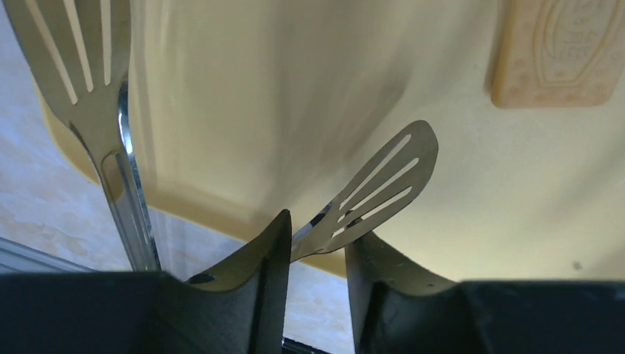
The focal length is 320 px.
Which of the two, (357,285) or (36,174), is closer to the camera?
(357,285)

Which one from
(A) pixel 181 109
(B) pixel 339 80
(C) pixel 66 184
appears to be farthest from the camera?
(C) pixel 66 184

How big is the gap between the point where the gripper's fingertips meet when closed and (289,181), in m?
0.03

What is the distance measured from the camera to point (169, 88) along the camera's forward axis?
14.3cm

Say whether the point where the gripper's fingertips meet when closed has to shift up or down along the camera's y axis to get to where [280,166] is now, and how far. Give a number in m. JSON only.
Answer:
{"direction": "up", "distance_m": 0.025}

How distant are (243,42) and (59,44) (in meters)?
0.06

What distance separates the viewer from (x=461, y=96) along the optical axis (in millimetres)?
120

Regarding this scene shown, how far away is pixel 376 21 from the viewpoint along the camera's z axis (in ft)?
0.36

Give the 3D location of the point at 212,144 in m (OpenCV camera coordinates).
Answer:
(-0.052, -0.016, 0.158)

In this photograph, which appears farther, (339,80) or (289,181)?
(289,181)

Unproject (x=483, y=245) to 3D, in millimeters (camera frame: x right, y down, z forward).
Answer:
(85, 35, 162)

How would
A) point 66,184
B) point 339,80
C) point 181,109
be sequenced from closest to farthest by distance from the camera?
point 339,80
point 181,109
point 66,184

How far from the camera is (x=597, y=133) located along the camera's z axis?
0.12 m

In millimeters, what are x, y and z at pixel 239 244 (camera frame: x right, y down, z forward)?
(-50, 44, 206)

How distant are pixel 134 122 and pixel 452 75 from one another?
14.9cm

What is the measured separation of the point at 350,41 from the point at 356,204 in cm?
6.0

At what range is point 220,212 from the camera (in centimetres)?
18.6

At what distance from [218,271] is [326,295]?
0.512 feet

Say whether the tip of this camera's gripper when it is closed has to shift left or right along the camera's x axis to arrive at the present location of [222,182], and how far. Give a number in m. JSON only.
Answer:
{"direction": "left", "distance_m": 0.051}

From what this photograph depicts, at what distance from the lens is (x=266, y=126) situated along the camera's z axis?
14.6 centimetres

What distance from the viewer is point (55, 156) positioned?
192mm

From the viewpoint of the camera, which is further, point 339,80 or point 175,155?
point 175,155

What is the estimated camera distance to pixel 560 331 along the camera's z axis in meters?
0.03

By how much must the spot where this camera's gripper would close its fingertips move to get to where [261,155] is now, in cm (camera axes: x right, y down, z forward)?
(-2.8, -3.0, 0.7)

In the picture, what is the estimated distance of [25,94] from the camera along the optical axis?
0.17 m

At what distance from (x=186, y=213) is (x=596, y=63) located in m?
0.19

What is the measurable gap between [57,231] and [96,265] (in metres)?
0.04
